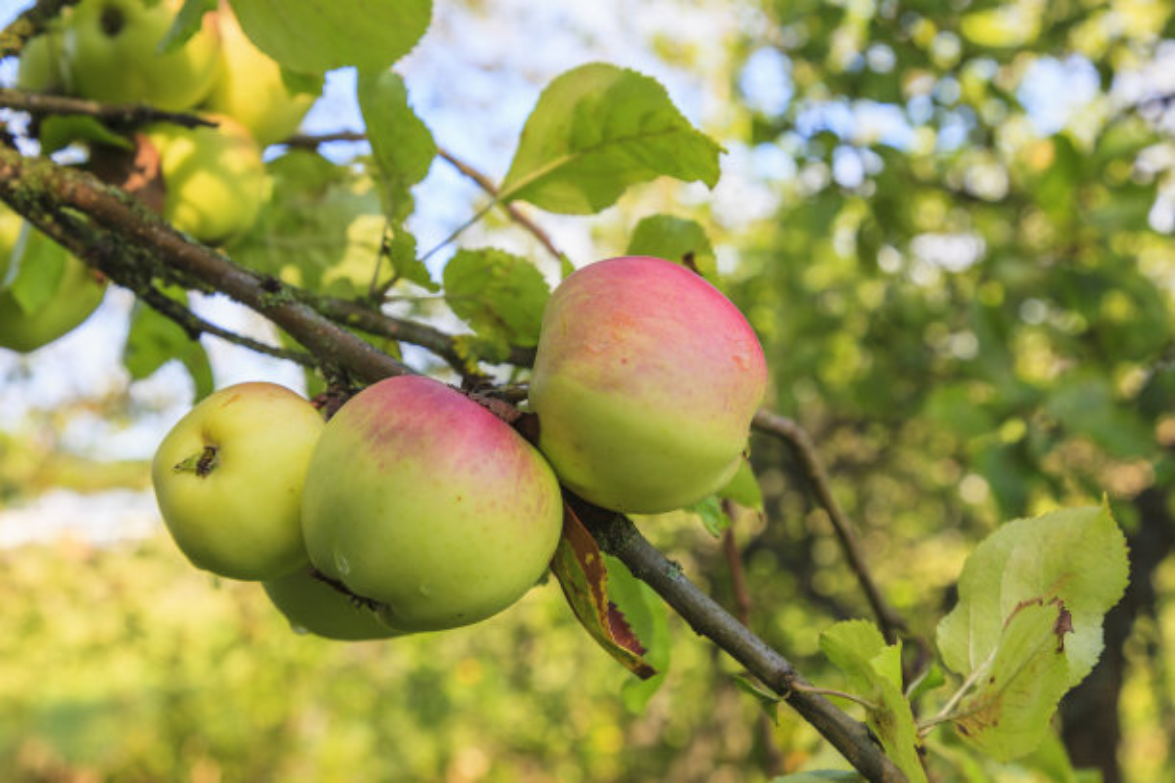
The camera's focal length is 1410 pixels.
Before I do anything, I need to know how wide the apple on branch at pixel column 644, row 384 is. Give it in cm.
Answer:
Approx. 6.8 centimetres
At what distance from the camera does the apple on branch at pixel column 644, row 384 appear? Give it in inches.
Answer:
Approx. 14.6 inches
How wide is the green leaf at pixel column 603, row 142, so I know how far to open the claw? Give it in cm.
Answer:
Approx. 4.6 centimetres
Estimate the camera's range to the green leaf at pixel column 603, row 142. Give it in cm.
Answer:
Approx. 46.6 centimetres
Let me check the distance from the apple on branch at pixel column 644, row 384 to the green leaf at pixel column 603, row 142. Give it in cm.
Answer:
Approx. 12.5 centimetres
